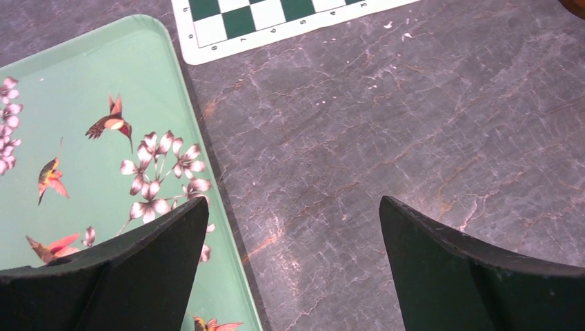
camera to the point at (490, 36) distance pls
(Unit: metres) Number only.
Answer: 0.333
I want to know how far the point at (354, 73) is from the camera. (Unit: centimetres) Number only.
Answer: 34.2
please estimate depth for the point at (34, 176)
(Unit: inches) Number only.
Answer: 14.1
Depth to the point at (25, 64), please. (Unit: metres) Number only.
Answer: 0.375
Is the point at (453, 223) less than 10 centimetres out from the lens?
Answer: no
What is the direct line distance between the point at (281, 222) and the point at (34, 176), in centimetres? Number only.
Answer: 30.8
